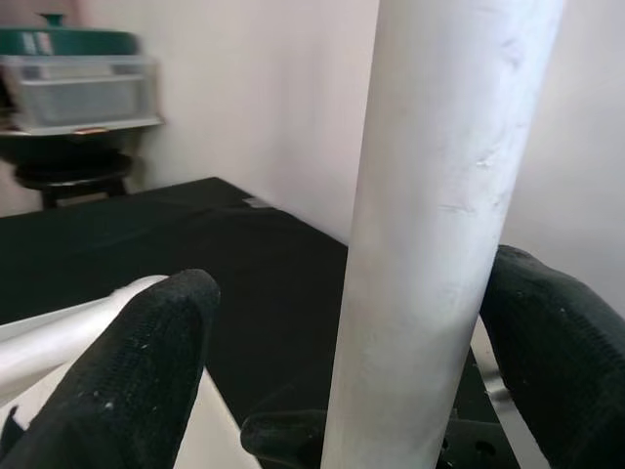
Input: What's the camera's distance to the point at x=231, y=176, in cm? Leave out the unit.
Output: 82.4
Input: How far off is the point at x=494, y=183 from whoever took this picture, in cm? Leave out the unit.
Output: 6.8
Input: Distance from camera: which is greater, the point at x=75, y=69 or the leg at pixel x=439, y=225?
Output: point at x=75, y=69
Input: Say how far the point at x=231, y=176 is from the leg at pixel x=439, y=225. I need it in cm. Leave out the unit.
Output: 79.3
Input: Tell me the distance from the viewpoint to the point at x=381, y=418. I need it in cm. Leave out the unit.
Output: 8.3
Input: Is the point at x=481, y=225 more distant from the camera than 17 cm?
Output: No
